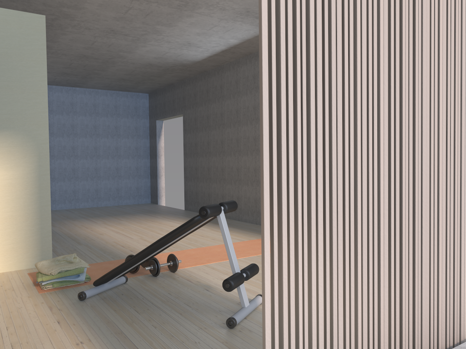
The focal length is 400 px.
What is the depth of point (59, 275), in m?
3.441
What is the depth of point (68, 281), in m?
3.489
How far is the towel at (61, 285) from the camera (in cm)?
352.7
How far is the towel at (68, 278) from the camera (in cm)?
350.5
